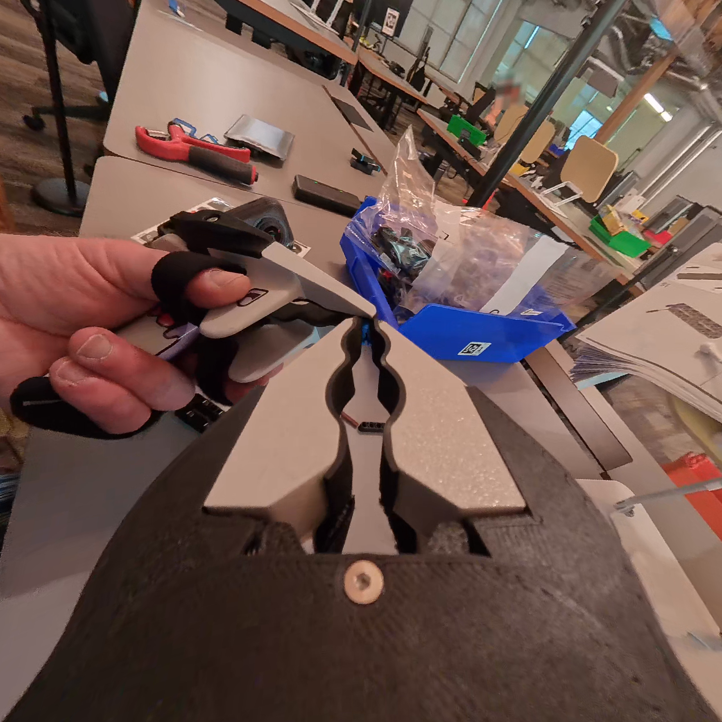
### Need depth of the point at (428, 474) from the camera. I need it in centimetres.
The distance from the camera to the point at (428, 474) is 7.0 centimetres.

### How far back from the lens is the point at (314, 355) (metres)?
The point at (314, 355) appears at a camera distance of 0.108 metres.

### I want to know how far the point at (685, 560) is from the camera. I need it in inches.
Seen from the camera, the point at (685, 560) lies at a depth of 16.1 inches.

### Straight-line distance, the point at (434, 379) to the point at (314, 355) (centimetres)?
A straight line from the point at (434, 379) to the point at (314, 355) would be 3.9 centimetres long.

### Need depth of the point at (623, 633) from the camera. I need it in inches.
The point at (623, 633) is at a depth of 1.9 inches.

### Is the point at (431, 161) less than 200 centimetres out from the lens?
No.

